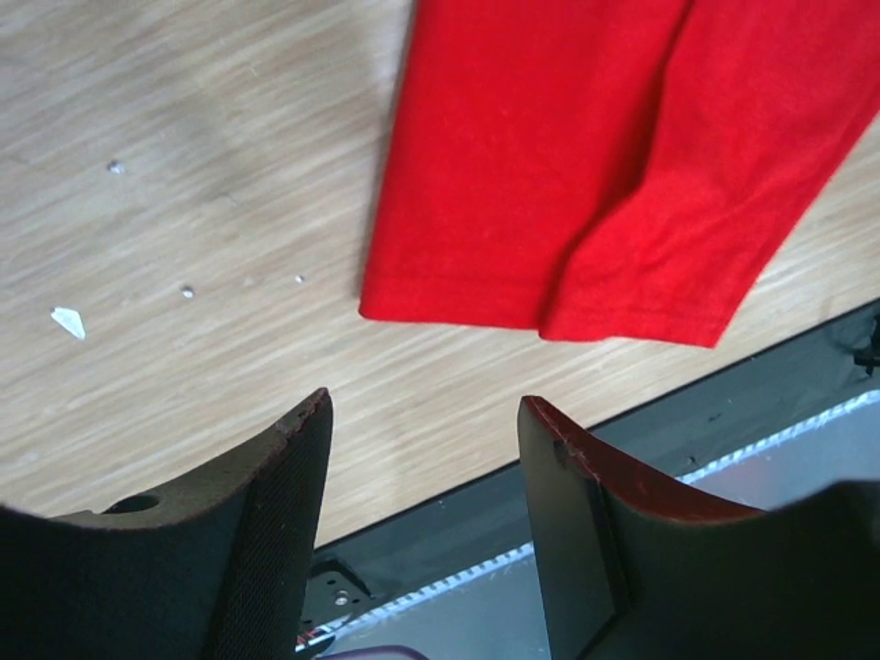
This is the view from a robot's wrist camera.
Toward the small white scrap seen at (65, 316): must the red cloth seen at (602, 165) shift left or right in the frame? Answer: left
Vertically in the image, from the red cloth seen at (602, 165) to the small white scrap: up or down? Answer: down
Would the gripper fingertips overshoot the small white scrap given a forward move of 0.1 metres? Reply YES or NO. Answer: YES
